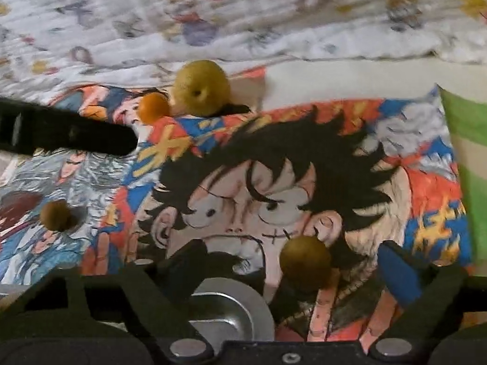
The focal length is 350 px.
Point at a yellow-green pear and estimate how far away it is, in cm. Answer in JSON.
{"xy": [200, 87], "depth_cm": 29.3}
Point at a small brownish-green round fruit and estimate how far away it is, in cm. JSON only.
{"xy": [305, 261], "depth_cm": 17.1}
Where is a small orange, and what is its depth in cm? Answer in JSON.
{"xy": [154, 106], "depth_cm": 32.8}
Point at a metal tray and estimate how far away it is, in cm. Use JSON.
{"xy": [232, 313], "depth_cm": 17.1}
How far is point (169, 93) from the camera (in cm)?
37.4
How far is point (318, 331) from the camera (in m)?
0.160
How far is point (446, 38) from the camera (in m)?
0.306
